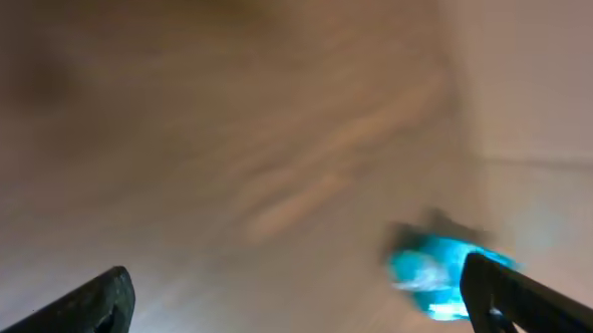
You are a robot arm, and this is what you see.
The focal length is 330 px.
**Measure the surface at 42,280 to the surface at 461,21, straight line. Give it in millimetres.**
About 374 millimetres.

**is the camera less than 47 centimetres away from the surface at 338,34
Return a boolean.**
True

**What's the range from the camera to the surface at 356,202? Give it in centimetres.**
It's 26 centimetres away.

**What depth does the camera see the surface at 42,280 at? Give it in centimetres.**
About 15 centimetres.

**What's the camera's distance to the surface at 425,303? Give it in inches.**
Around 12 inches.

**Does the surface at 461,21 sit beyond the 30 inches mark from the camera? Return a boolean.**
False

